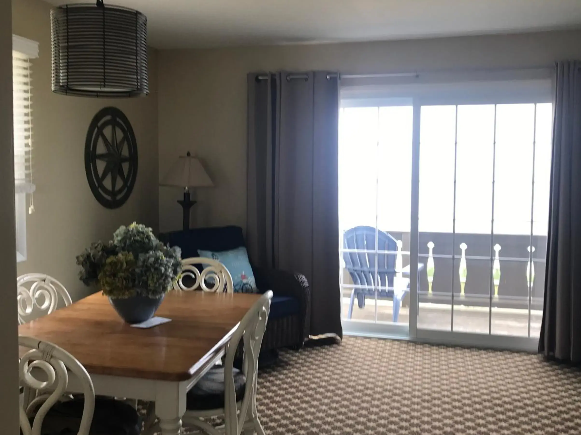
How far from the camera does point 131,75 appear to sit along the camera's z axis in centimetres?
210

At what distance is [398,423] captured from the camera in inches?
133

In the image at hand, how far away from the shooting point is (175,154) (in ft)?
17.0

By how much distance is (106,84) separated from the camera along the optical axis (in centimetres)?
205

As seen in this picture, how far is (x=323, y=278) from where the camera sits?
189 inches

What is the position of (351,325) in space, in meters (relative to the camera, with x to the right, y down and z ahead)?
(0.52, 0.93, 5.12)

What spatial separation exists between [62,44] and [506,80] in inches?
139

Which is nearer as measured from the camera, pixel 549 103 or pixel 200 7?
pixel 200 7

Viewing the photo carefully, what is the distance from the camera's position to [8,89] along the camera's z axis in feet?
3.23

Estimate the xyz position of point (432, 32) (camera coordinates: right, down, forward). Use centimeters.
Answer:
(107, -140, 445)

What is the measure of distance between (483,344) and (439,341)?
337 mm

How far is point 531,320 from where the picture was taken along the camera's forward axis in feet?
15.7

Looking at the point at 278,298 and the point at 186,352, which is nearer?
the point at 186,352

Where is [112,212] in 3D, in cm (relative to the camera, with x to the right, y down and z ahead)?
(-137, -4, 446)

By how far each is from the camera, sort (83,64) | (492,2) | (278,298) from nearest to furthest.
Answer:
(83,64) < (492,2) < (278,298)

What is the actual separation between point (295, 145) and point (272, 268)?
102 cm

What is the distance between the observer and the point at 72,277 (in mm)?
3997

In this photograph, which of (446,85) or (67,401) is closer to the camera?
(67,401)

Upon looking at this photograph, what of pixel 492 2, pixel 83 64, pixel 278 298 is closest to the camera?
pixel 83 64

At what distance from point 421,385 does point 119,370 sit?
2.47 meters

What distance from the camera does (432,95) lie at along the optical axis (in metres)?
4.74

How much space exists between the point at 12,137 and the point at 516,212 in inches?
170

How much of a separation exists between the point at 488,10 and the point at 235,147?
7.42ft
